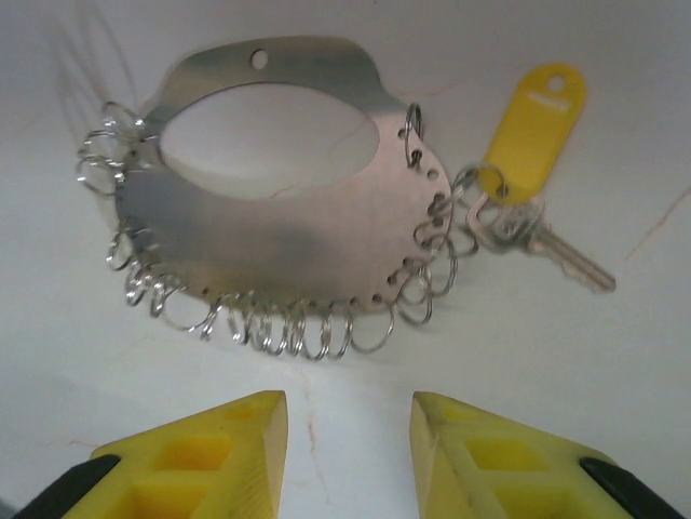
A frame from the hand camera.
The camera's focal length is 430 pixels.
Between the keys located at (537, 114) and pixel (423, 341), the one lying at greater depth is pixel (423, 341).
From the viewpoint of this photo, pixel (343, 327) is one hundred eighty millimetres away.
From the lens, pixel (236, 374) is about two hundred five millimetres away.
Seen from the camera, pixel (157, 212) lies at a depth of two hundred fifteen millimetres.
